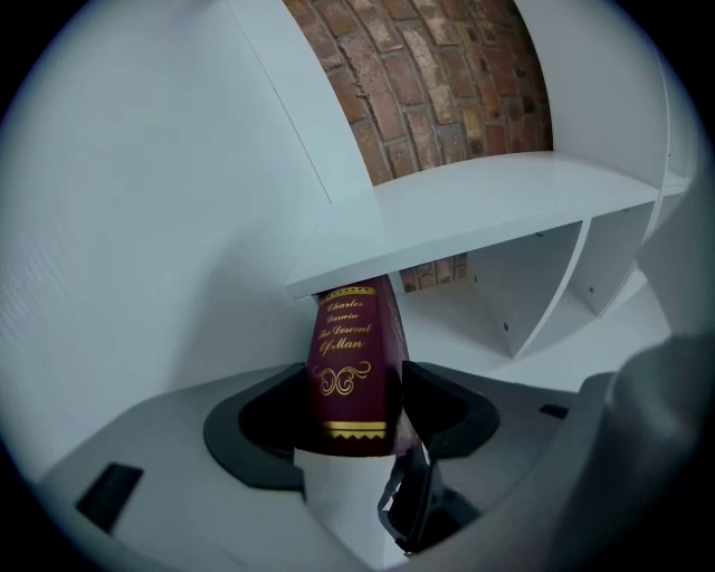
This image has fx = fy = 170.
### hey which is further back, the point at (480, 267) or the point at (345, 401)
point at (480, 267)

### Guess how far the point at (368, 344) is from the lens. (Unit: centimeters) Round it. Just the number.
8

### So is the point at (439, 307) further from the camera than 70 centimeters, would you say?
no

### Give me the range from the camera to the point at (456, 297). (Unit: centimeters) Round it. Just the number.
36

### What distance is the point at (344, 378) from the camera at? (Unit: centimeters) Round it. Just the number.
7

### Depth to the point at (458, 146), please. (Unit: centimeters) Round it. Just the number.
26

### Find the distance between the point at (439, 307) and the point at (456, 297). (Unit: centimeters) Round it. Just the number.
5

